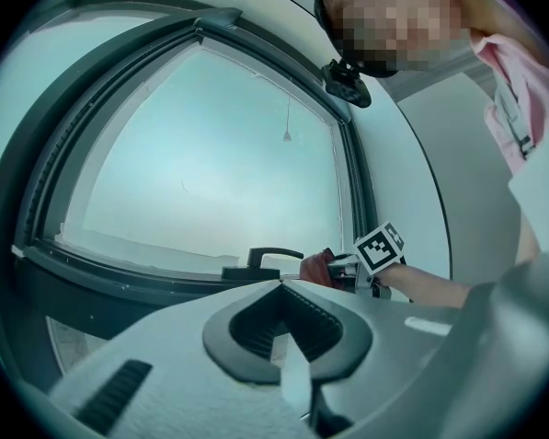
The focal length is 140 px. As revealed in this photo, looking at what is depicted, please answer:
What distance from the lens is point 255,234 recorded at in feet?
1.017

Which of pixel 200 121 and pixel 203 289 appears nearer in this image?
pixel 203 289

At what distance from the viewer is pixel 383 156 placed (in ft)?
1.618

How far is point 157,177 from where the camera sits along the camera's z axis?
0.694 feet

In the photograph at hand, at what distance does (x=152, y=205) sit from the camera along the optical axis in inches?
7.96

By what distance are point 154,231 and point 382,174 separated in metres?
0.767

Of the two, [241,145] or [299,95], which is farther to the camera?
[299,95]

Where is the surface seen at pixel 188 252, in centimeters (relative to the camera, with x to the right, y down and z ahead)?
(-15.4, 6.1, 22.7)

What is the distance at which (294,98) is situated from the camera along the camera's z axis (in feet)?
1.677

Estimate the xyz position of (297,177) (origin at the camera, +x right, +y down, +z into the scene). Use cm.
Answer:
(7.2, -13.3, 42.2)

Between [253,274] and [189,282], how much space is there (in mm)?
111

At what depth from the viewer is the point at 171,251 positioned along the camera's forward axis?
21.0cm

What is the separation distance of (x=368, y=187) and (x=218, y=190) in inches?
22.06

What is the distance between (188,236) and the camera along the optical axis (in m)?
0.232

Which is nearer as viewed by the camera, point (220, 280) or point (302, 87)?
point (220, 280)

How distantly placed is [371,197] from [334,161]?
0.234 metres

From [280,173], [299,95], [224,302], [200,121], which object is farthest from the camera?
[299,95]

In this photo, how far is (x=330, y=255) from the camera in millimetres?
305

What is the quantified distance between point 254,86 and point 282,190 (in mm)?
421

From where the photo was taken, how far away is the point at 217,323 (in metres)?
0.056

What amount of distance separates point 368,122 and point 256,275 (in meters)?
0.870

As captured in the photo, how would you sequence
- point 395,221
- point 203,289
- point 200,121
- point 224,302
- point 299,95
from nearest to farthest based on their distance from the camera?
point 224,302 < point 203,289 < point 200,121 < point 395,221 < point 299,95

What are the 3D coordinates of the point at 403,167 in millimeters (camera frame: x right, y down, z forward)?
(530, -212, 426)
